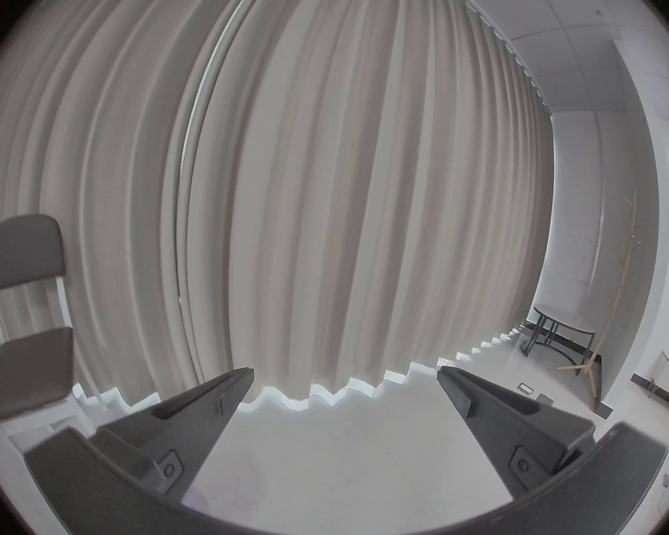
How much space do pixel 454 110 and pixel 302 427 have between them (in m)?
1.61

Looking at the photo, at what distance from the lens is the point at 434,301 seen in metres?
1.01

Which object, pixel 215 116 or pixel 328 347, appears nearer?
pixel 215 116

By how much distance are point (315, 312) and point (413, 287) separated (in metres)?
0.51

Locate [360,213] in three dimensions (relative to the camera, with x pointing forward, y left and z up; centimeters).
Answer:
(69.0, -9.2, 19.0)

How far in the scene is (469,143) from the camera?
83.2cm

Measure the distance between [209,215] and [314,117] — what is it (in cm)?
46.4

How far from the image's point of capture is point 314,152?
59.8 centimetres

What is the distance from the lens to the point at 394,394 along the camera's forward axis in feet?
3.07

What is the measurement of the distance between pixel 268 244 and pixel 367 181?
0.40 m

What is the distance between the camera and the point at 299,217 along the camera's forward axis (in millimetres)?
653

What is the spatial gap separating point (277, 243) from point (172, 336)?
47.8cm

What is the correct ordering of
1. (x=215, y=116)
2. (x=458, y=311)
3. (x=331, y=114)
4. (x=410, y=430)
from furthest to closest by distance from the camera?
(x=458, y=311) → (x=410, y=430) → (x=331, y=114) → (x=215, y=116)

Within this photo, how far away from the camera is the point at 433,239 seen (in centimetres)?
87.0

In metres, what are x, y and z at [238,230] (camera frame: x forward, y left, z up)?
(0.578, 0.293, 0.115)

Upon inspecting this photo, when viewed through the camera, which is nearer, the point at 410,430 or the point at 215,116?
the point at 215,116

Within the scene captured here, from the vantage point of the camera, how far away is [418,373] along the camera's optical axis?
1.11 metres

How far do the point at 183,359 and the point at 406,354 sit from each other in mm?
1042

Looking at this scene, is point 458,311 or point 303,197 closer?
point 303,197

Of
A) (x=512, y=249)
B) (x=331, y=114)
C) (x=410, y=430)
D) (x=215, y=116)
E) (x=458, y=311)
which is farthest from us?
(x=512, y=249)

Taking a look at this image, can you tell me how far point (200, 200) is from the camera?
1.599ft

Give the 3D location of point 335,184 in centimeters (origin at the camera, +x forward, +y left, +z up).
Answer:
(61.3, 0.0, 26.4)

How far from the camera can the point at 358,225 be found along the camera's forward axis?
0.70 m
